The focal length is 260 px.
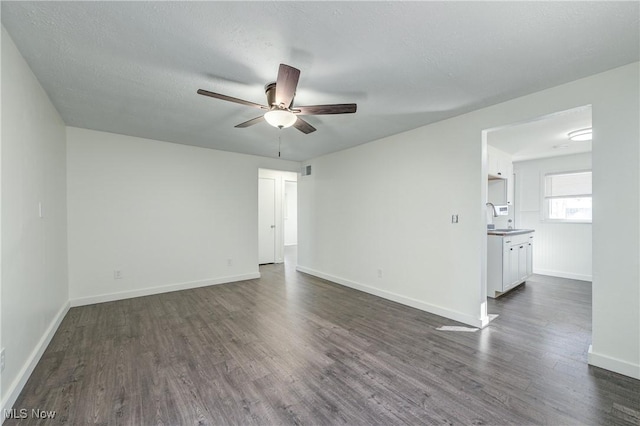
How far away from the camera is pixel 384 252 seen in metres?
4.02

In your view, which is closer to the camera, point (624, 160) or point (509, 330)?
point (624, 160)

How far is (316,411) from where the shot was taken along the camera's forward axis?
169 centimetres

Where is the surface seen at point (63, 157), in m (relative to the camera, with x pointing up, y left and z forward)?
(0.71, 3.30, 3.36)

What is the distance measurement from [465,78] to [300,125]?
1516 millimetres

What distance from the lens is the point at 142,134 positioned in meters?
3.87

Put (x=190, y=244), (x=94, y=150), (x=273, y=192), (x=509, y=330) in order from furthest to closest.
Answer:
1. (x=273, y=192)
2. (x=190, y=244)
3. (x=94, y=150)
4. (x=509, y=330)

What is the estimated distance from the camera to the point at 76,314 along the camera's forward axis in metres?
3.28

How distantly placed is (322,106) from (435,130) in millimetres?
1908

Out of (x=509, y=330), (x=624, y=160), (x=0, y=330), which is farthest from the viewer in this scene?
(x=509, y=330)

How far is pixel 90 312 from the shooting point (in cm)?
335

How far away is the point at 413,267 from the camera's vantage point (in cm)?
362

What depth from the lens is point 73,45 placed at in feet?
5.93

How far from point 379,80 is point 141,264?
166 inches

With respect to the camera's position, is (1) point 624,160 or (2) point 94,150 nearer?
(1) point 624,160

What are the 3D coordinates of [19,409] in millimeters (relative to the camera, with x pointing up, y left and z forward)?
(-1266, 1935, 1684)

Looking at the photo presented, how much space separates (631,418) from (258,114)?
387cm

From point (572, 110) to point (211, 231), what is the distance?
16.3ft

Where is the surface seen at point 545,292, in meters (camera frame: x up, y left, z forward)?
(-1.28, -3.62, 4.20)

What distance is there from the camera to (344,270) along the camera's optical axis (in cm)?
472

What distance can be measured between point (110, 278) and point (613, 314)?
5681mm

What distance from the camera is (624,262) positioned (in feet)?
6.78

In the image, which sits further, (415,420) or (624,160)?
(624,160)
